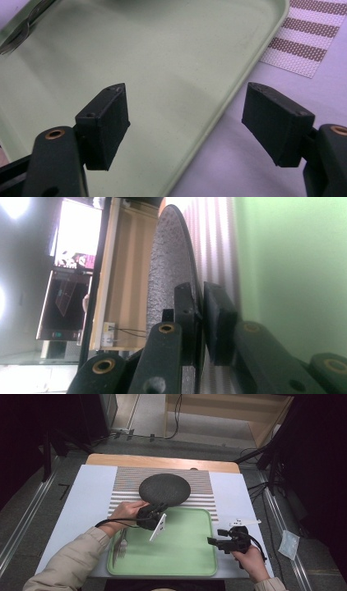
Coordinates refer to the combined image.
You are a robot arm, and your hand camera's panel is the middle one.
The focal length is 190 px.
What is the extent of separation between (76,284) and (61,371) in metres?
2.001

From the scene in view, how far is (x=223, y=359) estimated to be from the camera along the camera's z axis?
0.271 ft

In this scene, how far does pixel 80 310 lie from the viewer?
1.409m

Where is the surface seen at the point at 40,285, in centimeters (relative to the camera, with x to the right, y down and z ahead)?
(-191.6, -14.5, 274.1)

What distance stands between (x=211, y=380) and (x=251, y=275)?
12.1 cm

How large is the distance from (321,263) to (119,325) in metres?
1.196

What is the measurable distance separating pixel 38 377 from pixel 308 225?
3419 mm

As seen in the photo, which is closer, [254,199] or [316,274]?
[316,274]

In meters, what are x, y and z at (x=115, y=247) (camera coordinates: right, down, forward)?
(-0.390, -0.323, 1.286)

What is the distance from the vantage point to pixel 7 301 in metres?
2.617

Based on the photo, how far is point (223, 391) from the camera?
188 millimetres

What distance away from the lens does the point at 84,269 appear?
146.7 cm

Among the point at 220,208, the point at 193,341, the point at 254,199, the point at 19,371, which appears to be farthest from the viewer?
the point at 19,371

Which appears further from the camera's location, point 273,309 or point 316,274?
point 273,309

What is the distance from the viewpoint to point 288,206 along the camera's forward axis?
14.8 centimetres

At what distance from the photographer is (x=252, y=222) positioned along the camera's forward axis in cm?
18.1

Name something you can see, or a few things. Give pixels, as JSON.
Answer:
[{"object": "tray", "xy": [170, 255]}, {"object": "plate", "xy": [167, 270]}]

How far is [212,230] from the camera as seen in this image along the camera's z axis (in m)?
0.249
